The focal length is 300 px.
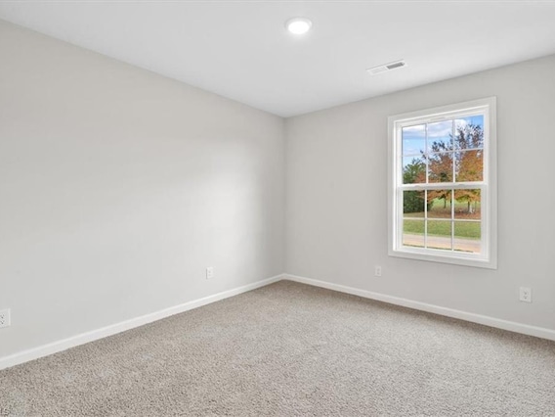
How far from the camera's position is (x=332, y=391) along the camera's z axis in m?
1.90

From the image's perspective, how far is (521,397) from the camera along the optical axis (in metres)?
1.83

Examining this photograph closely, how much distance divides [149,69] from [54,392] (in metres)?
2.69

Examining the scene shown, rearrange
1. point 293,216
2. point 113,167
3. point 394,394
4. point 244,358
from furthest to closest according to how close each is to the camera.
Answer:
1. point 293,216
2. point 113,167
3. point 244,358
4. point 394,394

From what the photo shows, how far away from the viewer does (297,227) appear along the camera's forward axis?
447cm

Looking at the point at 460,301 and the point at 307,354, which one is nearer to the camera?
the point at 307,354

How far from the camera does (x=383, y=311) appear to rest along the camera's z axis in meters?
3.25

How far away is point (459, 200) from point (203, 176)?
2.77 metres

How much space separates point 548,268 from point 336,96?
2.68 m

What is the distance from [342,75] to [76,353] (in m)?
3.37

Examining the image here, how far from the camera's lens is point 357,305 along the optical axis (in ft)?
11.3

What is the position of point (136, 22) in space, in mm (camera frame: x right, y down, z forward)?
(-1007, -1328, 2174)

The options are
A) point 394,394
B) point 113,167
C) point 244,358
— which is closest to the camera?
point 394,394

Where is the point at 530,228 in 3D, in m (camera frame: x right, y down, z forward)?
(2.24, 0.18, 2.68)

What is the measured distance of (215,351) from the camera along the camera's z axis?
2400 mm

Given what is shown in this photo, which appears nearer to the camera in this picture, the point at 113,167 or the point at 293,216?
the point at 113,167

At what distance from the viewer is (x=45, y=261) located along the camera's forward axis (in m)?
2.34

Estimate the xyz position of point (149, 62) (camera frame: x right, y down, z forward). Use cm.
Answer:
(-117, -134, 279)

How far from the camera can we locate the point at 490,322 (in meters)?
2.86

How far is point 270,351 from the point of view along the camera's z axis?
7.90ft

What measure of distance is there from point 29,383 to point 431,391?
8.42 ft

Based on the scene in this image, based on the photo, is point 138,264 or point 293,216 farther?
point 293,216

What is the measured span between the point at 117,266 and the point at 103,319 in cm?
46
